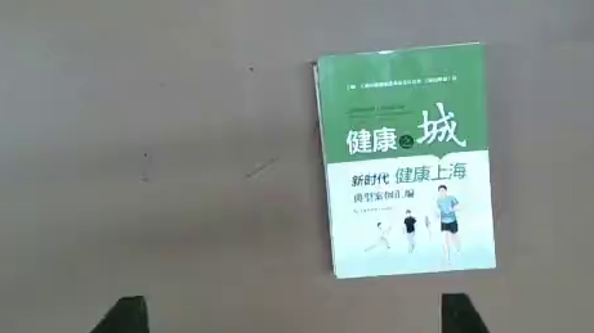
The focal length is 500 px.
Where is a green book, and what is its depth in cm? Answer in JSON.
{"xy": [405, 163], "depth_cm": 52.7}
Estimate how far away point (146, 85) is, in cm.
56.2
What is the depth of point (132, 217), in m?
0.57
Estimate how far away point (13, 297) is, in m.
0.58
